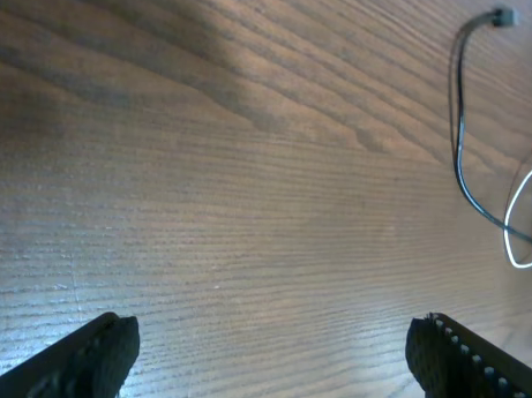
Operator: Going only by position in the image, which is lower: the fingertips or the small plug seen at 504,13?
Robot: the fingertips
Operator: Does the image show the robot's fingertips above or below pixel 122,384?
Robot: above
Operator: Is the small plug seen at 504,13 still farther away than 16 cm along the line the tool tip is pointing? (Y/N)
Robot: Y
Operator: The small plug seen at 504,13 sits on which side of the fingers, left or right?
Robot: right
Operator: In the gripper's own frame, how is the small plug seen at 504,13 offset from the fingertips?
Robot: 21.9 cm to the right / 7.8 cm up / 32.8 cm forward
